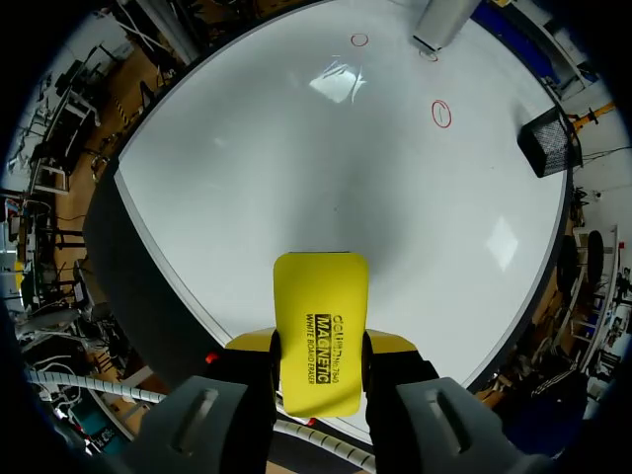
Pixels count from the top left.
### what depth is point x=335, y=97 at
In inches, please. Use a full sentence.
The distance between the camera and point x=335, y=97 comes out to 7.1 inches.

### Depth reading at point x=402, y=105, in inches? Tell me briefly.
Point x=402, y=105 lies at roughly 7.1 inches from the camera.

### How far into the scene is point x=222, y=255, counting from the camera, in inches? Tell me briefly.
The camera sees point x=222, y=255 at a depth of 7.1 inches.

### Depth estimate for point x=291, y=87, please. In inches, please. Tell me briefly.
Point x=291, y=87 sits 7.2 inches from the camera.

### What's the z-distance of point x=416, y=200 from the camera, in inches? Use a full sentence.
From where the picture was taken, point x=416, y=200 is about 7.0 inches away.

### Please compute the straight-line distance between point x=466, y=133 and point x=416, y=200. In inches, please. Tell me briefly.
The distance from point x=466, y=133 to point x=416, y=200 is 4.8 inches.

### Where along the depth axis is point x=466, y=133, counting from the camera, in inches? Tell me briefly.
The picture puts point x=466, y=133 at a depth of 7.0 inches.

